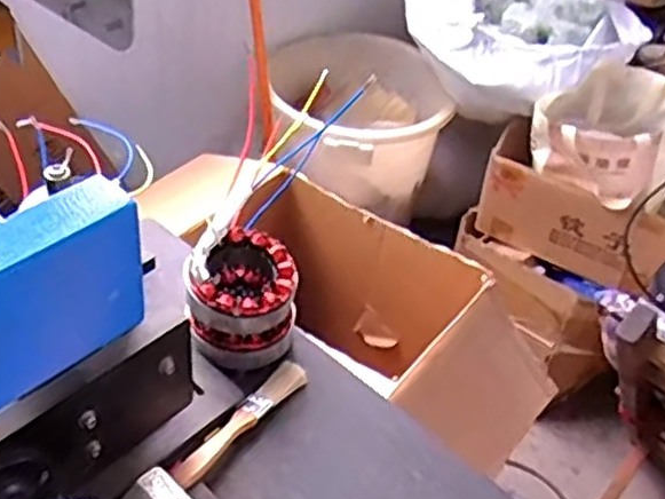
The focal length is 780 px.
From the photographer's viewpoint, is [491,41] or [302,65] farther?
[302,65]

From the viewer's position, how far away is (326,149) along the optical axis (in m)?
1.466

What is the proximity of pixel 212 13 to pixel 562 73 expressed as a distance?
64.6 centimetres

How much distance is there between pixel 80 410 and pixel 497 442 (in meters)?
0.767

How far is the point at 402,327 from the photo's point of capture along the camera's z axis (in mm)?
1296

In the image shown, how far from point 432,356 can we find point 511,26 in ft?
2.300

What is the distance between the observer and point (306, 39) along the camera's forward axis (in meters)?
1.637

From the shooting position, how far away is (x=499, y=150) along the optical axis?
1.427 metres

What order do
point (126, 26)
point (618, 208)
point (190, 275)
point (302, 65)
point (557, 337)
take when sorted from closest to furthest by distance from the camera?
point (126, 26) → point (190, 275) → point (618, 208) → point (557, 337) → point (302, 65)

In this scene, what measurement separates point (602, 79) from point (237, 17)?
26.66 inches

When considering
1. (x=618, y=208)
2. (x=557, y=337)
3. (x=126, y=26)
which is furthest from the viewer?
(x=557, y=337)

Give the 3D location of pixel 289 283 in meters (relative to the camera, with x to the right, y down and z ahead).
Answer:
(-0.034, 0.026, 0.607)

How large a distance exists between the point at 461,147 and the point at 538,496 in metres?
0.730

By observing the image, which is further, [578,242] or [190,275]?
[578,242]

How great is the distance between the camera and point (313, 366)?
640 mm

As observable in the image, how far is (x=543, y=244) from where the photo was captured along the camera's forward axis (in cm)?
145.9

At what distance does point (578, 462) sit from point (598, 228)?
0.447 m

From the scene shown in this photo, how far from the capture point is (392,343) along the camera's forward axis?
4.338ft

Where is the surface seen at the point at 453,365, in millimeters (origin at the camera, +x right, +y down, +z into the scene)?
(166, 160, 1094)

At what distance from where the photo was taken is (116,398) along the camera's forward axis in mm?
480

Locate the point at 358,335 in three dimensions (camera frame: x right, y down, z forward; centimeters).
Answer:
(4.5, 14.9, 136.0)

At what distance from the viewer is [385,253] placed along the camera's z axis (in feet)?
4.079

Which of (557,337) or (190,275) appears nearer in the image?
(190,275)
